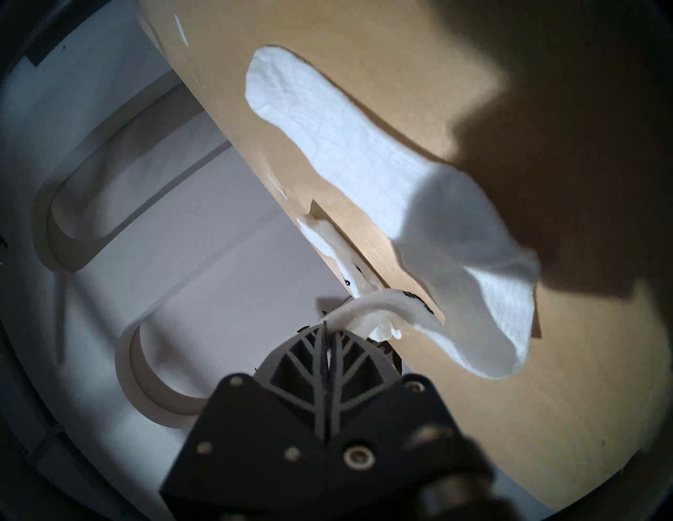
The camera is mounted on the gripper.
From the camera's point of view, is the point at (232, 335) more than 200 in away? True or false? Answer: False
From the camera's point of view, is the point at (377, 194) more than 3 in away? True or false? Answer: True
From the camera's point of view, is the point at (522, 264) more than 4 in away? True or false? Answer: False
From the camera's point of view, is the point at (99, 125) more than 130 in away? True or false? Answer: False
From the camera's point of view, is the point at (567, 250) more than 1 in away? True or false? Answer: True
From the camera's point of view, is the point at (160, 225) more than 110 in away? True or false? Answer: False
